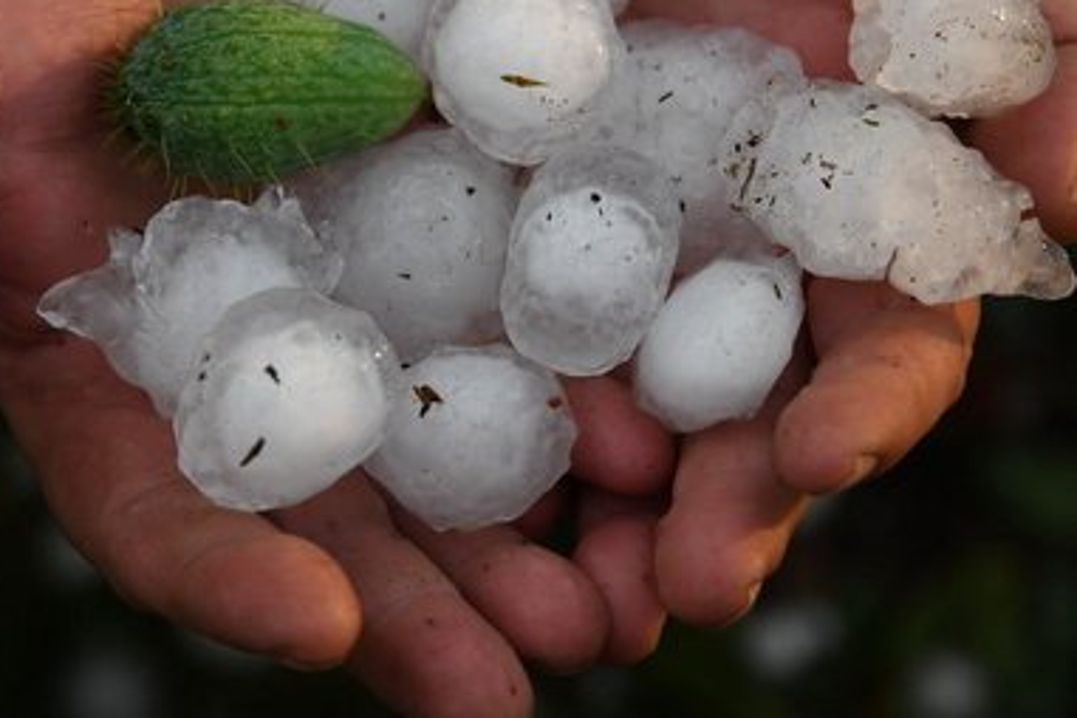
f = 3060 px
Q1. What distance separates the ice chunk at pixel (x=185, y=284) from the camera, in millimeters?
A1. Roughly 398 mm from the viewpoint.

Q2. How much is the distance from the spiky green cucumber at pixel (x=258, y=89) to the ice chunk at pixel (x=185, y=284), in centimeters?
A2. Looks like 3.0 cm.

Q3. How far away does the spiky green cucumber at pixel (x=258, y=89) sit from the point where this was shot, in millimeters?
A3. I'd say 408 mm.

